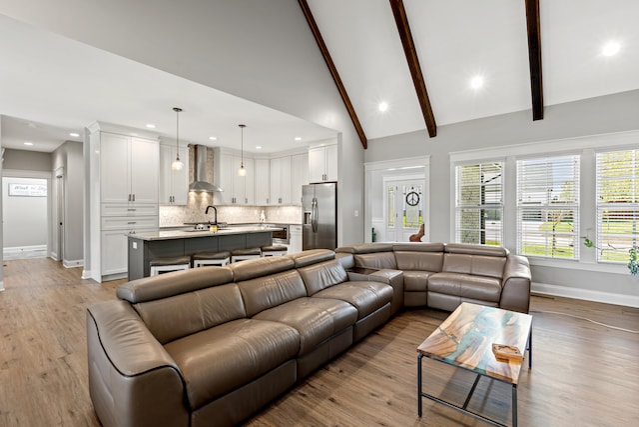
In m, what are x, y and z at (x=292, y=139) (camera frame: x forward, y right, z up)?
(6.44, -0.58, 1.57)

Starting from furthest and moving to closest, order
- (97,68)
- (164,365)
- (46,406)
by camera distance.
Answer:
1. (97,68)
2. (46,406)
3. (164,365)

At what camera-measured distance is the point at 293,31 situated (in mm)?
4773

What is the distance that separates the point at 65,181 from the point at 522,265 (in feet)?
28.9

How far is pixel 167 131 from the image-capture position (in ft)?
18.7

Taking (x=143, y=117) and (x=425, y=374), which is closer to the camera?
(x=425, y=374)

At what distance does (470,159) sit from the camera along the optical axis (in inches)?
207

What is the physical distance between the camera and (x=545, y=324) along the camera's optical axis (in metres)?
3.38

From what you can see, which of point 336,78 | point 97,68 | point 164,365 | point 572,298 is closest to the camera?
point 164,365

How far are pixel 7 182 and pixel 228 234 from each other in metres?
9.18

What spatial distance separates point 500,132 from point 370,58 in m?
2.46

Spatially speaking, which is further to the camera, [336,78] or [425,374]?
[336,78]

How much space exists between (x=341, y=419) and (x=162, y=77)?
374 cm

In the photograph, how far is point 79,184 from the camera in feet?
22.2

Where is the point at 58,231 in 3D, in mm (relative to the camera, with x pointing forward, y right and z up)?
(7414, -6385, -440)

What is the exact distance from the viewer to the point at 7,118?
4.89 metres

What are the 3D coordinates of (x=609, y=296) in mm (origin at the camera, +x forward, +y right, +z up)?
(4145, 3965, -1133)

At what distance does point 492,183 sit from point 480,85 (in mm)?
1585

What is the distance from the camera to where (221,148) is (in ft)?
23.6

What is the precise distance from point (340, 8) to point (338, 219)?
11.6 feet

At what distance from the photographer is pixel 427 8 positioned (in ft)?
13.7

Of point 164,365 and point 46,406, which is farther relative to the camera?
point 46,406

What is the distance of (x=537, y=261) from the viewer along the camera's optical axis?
470 cm
